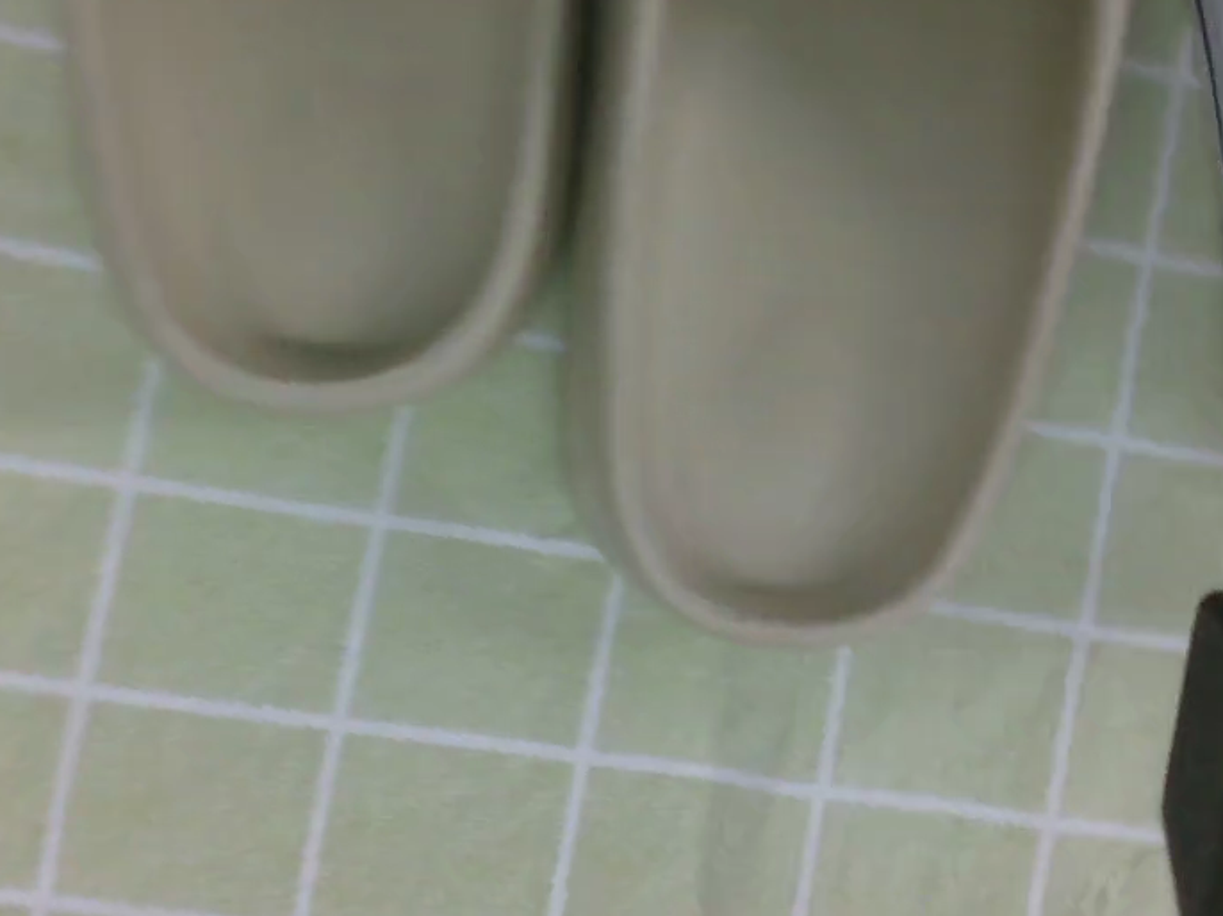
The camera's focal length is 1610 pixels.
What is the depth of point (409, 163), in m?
0.296
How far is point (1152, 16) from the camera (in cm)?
32.9
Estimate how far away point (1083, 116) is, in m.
0.297
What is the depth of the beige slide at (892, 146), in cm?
30.3
